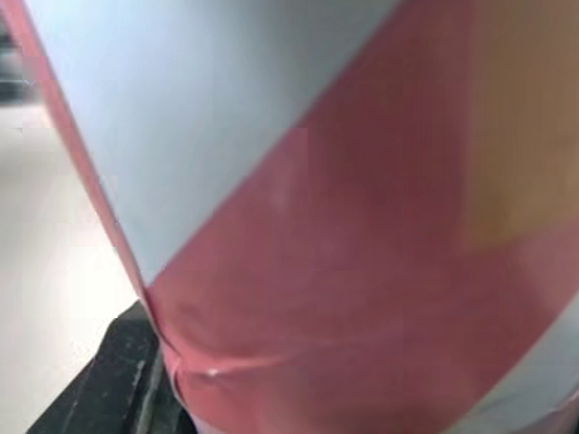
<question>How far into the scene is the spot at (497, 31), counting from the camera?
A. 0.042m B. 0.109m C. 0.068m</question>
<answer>A.</answer>
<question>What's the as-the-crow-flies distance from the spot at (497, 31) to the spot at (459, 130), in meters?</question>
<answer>0.008m</answer>
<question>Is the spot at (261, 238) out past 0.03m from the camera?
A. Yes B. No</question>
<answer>A.</answer>
